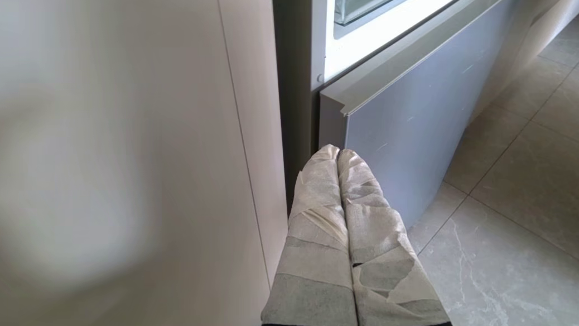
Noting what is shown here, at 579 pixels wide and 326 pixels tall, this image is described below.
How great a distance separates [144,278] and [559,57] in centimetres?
224.5

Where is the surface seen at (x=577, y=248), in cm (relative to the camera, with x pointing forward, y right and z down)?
(117.5, 98.0, 28.9)

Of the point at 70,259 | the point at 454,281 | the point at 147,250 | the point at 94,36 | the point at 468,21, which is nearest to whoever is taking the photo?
the point at 94,36

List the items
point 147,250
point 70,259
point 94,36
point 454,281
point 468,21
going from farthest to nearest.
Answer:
1. point 454,281
2. point 468,21
3. point 147,250
4. point 70,259
5. point 94,36

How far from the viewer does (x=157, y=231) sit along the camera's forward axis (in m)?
0.432

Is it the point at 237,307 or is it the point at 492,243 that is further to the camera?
the point at 492,243

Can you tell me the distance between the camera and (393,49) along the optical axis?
550 millimetres

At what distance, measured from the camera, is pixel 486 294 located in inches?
42.77

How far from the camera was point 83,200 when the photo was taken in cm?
33.9

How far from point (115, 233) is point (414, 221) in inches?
39.56

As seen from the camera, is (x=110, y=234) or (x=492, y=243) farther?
(x=492, y=243)

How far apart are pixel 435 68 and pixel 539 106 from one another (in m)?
1.391

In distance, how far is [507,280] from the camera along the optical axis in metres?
1.111

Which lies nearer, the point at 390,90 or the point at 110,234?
the point at 110,234

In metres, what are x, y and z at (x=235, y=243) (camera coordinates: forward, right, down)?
(0.576, -0.085, 0.126)

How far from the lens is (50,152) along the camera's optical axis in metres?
0.295

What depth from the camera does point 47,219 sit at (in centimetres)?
32.3

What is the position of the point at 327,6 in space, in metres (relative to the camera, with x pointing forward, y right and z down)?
(0.419, 0.044, -0.177)

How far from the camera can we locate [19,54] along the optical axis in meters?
0.248

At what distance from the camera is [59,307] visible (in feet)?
1.265

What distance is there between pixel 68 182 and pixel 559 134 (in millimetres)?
1818

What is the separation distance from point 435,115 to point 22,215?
67.8cm

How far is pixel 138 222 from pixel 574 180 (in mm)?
1602
